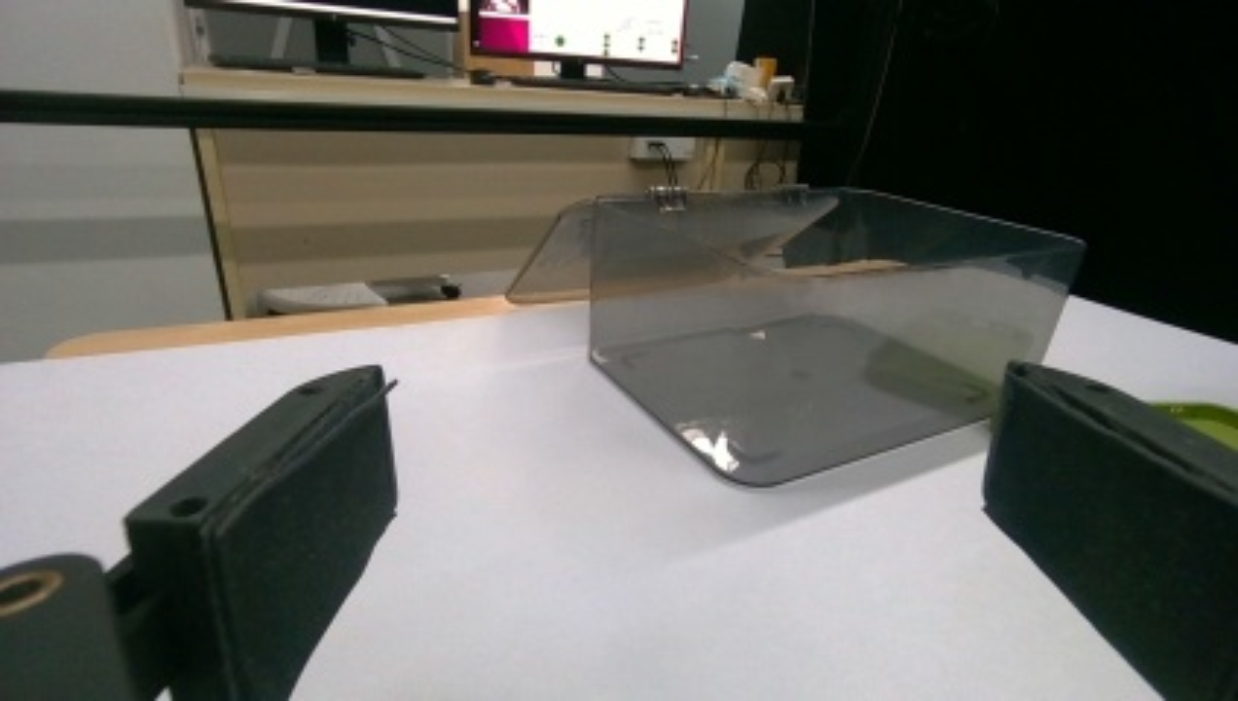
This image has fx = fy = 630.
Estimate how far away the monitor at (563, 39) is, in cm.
179.2
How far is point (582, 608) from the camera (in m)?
0.207
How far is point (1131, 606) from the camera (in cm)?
6.9
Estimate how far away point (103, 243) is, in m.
1.149
